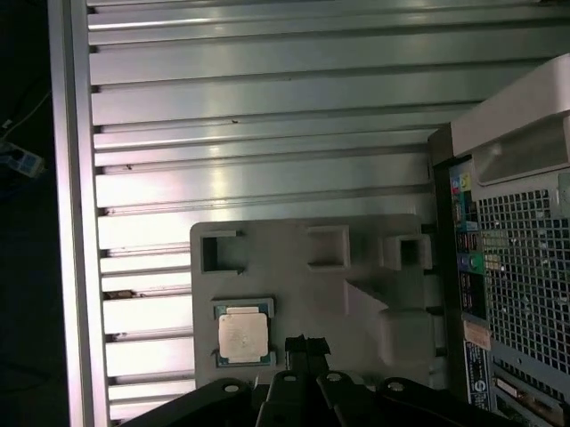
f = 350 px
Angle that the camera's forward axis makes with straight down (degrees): 4°
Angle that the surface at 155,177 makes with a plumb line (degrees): 90°
